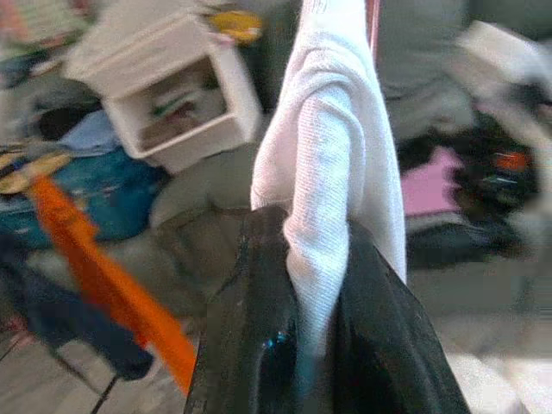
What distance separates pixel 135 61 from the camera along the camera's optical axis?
924 mm

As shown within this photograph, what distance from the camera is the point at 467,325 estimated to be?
38.12 inches

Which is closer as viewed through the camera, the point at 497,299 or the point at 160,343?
the point at 160,343

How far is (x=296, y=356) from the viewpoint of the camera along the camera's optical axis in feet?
0.205

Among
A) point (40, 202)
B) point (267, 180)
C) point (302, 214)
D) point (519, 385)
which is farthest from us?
point (519, 385)

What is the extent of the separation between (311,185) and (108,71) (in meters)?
1.046

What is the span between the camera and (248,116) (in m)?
1.080

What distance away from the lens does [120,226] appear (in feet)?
3.280

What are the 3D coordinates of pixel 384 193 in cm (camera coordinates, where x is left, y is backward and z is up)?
(-2.7, -8.9, 0.4)

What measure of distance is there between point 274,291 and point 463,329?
1093 mm

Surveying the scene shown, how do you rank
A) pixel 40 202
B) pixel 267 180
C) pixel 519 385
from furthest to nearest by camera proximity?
pixel 519 385
pixel 40 202
pixel 267 180

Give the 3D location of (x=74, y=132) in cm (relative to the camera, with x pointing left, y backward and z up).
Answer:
(61.3, -103.7, 22.5)

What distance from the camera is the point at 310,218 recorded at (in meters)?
0.063

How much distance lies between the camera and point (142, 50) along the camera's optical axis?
909mm

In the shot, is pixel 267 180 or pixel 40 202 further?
pixel 40 202

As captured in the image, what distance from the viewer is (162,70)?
95.1cm

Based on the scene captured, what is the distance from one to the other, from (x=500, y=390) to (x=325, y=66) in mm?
1046

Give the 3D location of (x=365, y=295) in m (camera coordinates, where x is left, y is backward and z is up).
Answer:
(-0.015, -0.059, -0.015)

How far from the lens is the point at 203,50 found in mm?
935

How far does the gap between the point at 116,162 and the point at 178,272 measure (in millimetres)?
360

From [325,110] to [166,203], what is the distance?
3.047 feet

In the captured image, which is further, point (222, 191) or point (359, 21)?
point (222, 191)
